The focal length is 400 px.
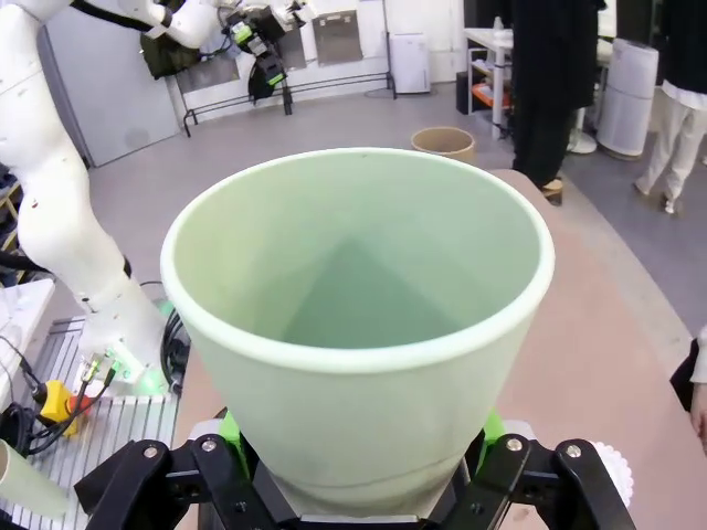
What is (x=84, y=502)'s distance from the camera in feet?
1.486

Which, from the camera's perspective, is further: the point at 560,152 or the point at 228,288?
the point at 560,152

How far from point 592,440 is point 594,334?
0.147 metres

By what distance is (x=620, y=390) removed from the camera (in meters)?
0.379

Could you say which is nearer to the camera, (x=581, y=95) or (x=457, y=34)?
(x=581, y=95)

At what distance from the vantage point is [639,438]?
1.090 feet

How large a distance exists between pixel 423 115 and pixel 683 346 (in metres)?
2.547

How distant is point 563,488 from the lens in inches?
3.23

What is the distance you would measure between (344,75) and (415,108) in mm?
872

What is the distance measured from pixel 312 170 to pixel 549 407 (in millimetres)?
392

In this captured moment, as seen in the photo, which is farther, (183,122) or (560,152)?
(183,122)

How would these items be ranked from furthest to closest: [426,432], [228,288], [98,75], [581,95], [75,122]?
[75,122]
[98,75]
[581,95]
[228,288]
[426,432]

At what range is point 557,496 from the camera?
8.4cm

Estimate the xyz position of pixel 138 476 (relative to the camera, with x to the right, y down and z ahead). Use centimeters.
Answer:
(-5.3, 4.9, 7.9)

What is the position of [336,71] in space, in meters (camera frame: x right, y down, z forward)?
(-0.196, -1.960, 3.484)

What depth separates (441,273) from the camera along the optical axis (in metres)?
0.118

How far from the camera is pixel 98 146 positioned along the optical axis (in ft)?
11.017

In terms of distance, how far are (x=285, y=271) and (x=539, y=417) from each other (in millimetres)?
368

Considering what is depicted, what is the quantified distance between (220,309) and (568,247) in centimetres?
58.7

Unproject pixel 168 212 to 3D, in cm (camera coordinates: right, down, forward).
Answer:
(-126.1, -42.3, 245.2)

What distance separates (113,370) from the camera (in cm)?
59.3

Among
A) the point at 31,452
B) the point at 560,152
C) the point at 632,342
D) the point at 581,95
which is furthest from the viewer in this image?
the point at 560,152

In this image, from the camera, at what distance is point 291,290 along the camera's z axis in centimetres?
12.5
